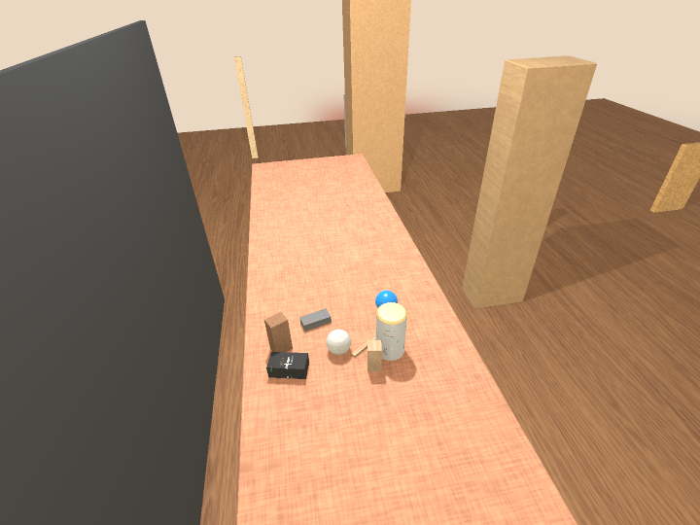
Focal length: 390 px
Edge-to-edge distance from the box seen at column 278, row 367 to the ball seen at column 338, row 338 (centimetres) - 4.7 centimetres
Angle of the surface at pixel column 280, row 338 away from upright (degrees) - 0 deg
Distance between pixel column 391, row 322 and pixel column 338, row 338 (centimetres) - 13.2 centimetres
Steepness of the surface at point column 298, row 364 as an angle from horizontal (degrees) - 2 deg
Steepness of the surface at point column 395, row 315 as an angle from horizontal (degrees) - 1 deg
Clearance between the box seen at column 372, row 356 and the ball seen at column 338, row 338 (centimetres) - 4.3 centimetres
